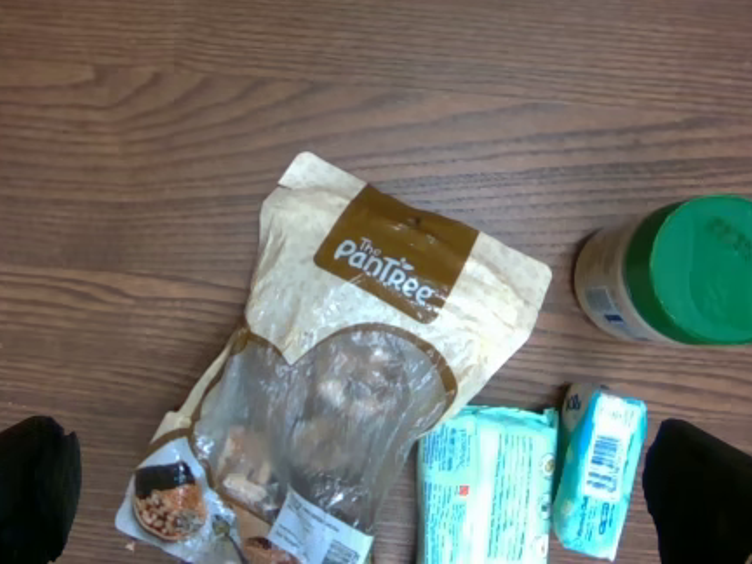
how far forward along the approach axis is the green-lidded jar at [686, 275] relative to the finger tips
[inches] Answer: 5.6 in
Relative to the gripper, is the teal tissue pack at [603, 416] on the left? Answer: No
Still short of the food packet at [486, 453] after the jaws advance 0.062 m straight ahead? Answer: Yes
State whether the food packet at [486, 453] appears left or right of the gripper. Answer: Right
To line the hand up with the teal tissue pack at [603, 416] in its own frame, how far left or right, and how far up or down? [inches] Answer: Right 4.9 in, down 4.6 in
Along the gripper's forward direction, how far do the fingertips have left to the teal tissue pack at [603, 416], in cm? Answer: 13.6 cm
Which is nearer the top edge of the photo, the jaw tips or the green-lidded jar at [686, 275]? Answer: The green-lidded jar at [686, 275]
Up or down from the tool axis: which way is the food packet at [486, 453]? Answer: Down
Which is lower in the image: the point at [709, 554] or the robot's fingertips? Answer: The point at [709, 554]
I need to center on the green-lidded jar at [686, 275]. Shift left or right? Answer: Right
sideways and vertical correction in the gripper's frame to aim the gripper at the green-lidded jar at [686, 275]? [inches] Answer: Right 5.8 in, down 1.7 in
